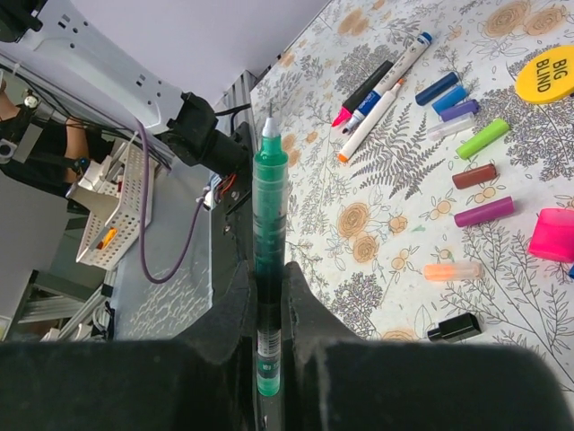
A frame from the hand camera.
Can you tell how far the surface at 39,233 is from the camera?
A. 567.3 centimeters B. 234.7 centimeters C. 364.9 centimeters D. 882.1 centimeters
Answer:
B
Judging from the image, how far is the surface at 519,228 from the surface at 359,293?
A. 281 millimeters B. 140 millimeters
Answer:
B
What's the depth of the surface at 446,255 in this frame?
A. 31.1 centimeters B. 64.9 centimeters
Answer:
A
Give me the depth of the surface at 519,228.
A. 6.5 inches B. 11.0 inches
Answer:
B
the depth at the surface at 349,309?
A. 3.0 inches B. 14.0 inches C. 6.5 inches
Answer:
B
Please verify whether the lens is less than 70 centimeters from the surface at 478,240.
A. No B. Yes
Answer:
B
